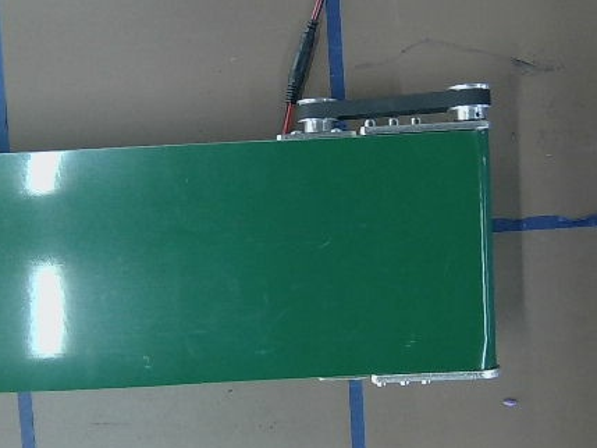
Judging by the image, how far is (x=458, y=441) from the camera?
46.7 centimetres

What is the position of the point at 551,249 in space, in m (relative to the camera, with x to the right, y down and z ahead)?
(0.184, 0.019, 0.458)

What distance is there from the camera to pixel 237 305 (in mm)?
405

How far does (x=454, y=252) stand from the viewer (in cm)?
39.6

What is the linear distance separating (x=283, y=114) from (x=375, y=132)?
9.3cm

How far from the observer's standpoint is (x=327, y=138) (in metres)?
0.40

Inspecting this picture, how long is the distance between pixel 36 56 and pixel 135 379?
0.789ft

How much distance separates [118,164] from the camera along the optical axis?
16.06 inches

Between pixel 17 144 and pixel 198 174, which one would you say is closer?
pixel 198 174

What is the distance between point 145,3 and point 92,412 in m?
0.30

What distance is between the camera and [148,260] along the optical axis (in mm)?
409

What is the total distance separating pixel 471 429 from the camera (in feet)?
1.53

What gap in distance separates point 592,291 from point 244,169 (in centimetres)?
26.8

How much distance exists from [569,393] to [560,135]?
0.19m

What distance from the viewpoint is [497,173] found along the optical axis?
0.46 meters

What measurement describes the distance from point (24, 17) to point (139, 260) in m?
0.20

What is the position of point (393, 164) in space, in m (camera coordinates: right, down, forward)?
(0.058, -0.036, 0.395)

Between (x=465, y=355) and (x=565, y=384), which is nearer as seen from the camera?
(x=465, y=355)

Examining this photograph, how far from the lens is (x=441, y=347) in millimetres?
396

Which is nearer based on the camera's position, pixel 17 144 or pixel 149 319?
pixel 149 319

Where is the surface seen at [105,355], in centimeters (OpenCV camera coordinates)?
(-12.1, 8.3, 41.1)
